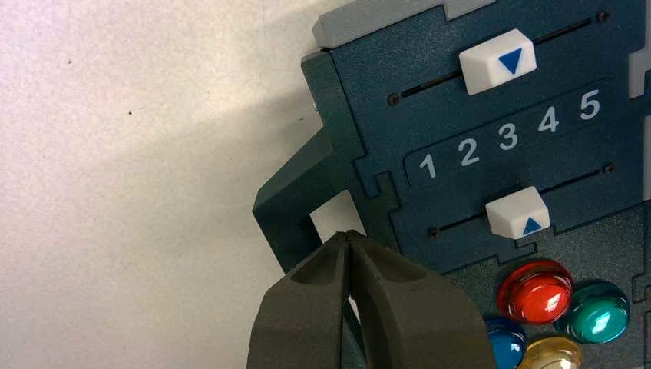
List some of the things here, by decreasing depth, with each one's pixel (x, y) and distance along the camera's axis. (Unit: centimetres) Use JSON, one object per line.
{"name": "green button", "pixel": [598, 313], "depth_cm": 14.5}
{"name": "red button", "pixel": [539, 293], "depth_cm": 13.8}
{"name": "dark blue task board", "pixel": [420, 158], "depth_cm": 12.0}

